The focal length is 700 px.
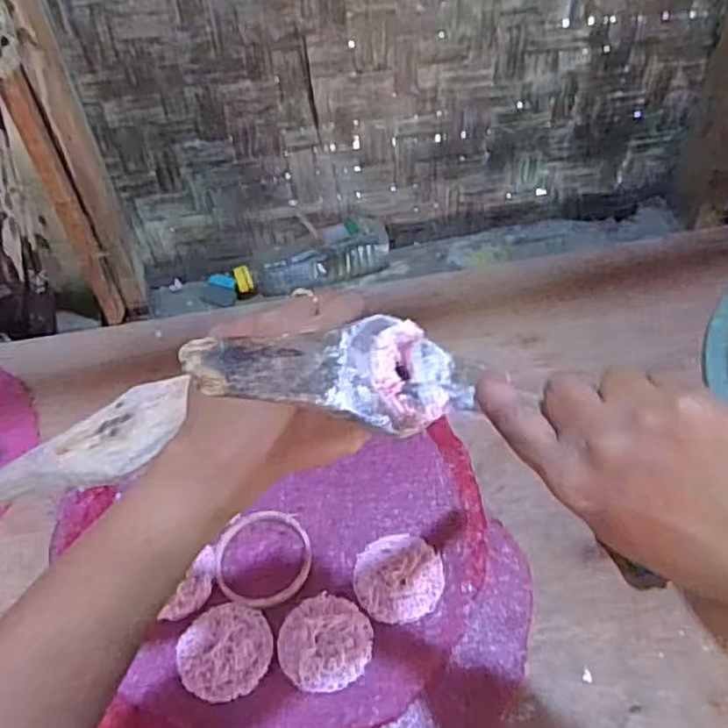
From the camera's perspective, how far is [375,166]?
3.246ft

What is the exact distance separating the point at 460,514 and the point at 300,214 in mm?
534

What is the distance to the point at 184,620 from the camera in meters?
0.59

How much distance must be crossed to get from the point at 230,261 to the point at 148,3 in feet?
1.19

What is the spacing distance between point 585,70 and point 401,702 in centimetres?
80.2

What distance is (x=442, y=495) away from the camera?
0.66 meters

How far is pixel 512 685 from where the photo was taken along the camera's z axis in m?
0.55

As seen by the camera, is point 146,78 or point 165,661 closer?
point 165,661

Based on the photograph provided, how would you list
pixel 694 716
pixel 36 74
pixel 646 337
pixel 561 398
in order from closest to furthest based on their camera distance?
1. pixel 561 398
2. pixel 694 716
3. pixel 36 74
4. pixel 646 337

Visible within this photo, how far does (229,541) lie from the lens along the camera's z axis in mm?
643

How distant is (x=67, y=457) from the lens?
435mm

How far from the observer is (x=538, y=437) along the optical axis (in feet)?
1.00

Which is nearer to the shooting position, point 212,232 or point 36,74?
point 36,74

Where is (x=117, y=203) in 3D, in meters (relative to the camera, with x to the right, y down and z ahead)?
(-0.326, -0.213, 0.927)

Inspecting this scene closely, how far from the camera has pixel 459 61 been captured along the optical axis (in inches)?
35.27

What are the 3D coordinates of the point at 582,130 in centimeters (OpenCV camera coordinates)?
(31.2, -33.3, 99.7)

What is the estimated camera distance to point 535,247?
1.06 meters

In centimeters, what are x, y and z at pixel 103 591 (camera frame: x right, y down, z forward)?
(-12.6, 11.0, 33.9)

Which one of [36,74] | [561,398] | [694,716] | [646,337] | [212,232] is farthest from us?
[212,232]

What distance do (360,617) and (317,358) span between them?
0.34 metres

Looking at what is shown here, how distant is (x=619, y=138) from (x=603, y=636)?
0.73 metres

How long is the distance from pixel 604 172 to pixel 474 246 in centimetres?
22.5

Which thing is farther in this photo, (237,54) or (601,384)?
(237,54)
